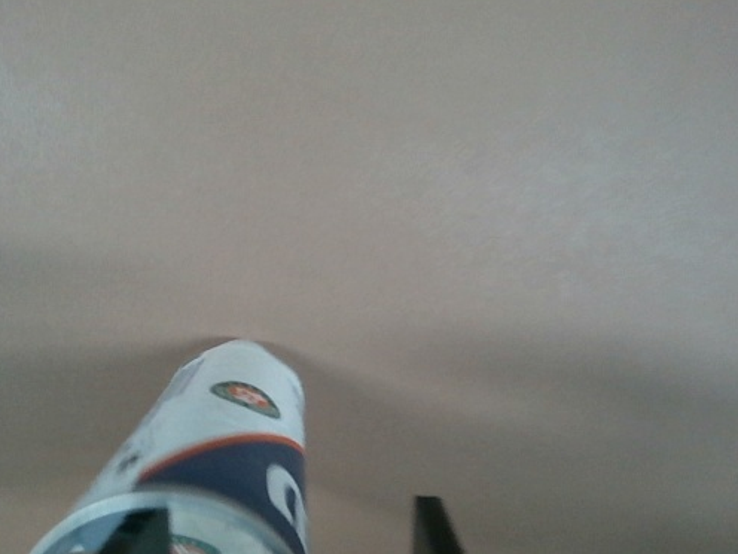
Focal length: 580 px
(1) Shift needed to aim at the can @ (219, 513), excluding any forward motion? I need it in mm.
Solution: 17 mm to the left and 16 mm up in the tool frame.
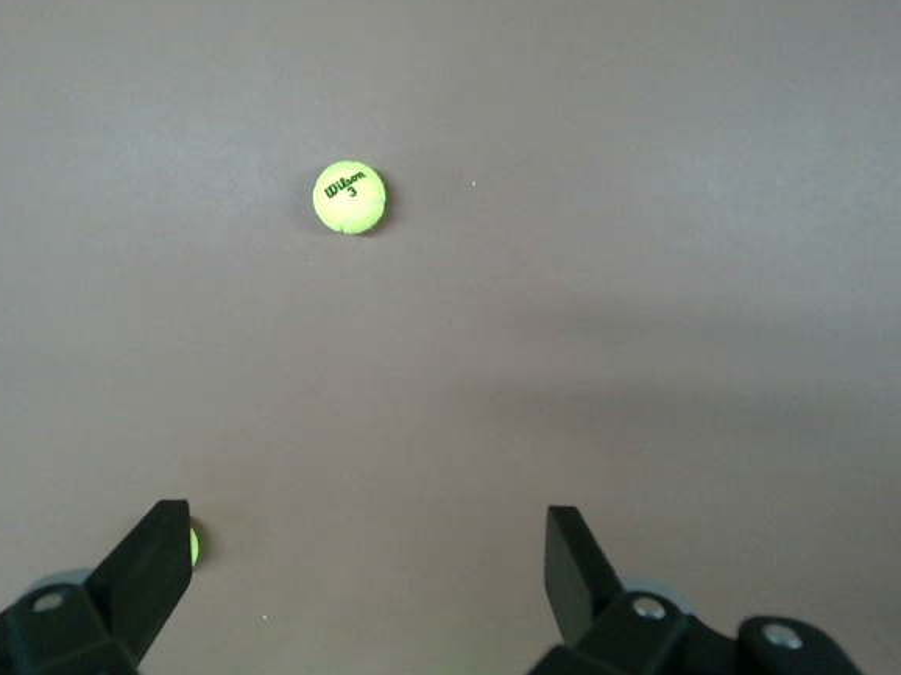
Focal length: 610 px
(2) Shift needed to aim at the tennis ball, excluding any forward motion? I need it in mm.
Solution: 43 mm to the left and 131 mm up in the tool frame.
